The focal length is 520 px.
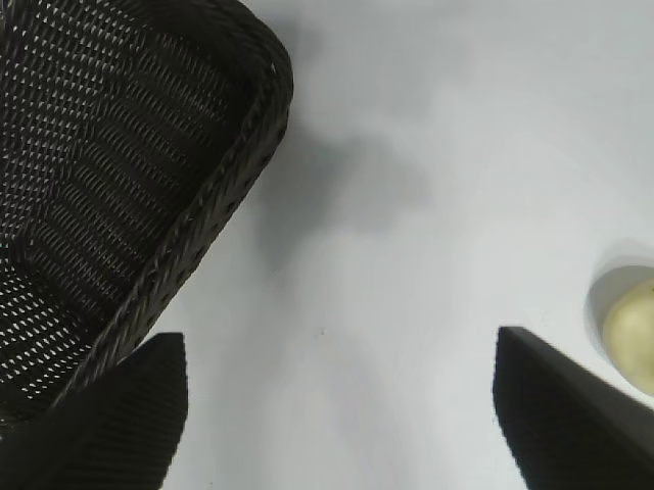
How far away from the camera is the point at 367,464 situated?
340 mm

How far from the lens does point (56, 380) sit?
1.122ft

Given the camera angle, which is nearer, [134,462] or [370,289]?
[134,462]

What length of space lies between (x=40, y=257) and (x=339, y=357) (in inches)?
9.24

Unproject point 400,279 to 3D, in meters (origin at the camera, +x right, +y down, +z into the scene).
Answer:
(0.045, 0.030, 0.339)

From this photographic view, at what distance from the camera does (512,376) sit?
110 mm

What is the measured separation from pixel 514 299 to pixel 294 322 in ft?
0.47

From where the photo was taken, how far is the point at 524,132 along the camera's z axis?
32.3 centimetres

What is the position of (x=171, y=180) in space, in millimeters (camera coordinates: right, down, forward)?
(-114, -38, 377)

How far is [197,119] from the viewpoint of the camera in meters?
0.36

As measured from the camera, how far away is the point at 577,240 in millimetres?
312

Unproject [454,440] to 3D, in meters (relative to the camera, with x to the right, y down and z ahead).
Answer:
(0.077, 0.129, 0.327)

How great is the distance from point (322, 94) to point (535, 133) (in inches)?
5.51

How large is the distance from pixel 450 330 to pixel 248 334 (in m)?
0.14

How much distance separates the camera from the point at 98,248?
1.290ft

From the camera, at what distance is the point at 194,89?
36.5 cm

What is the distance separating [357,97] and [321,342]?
0.546 ft

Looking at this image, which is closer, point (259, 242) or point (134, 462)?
point (134, 462)

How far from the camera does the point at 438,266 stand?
333mm

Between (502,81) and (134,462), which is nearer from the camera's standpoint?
(134,462)

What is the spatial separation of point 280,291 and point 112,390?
269mm
